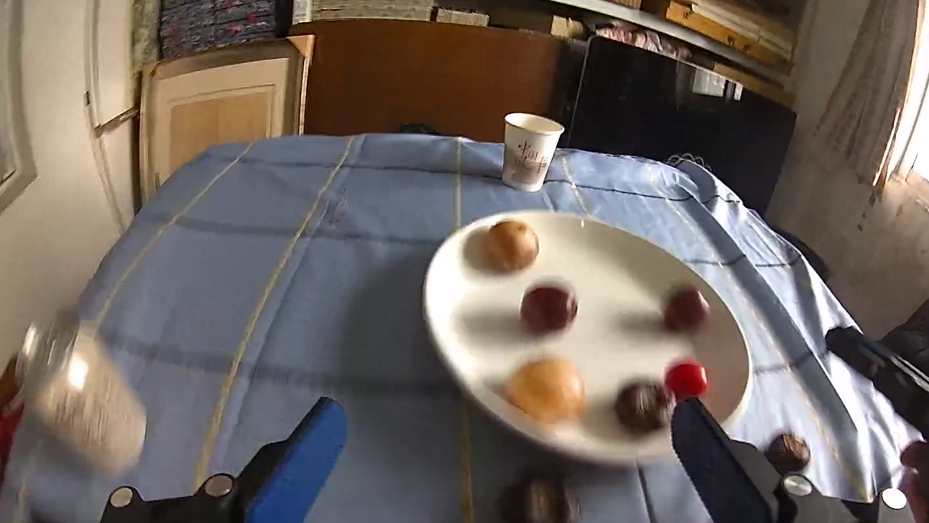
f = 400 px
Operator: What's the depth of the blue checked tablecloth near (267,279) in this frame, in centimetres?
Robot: 28.9 cm.
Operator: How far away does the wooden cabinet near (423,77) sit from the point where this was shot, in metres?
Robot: 1.101 m.
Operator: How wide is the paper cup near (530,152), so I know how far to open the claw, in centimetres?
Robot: 6.1 cm.
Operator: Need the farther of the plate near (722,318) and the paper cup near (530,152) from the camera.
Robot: The paper cup.
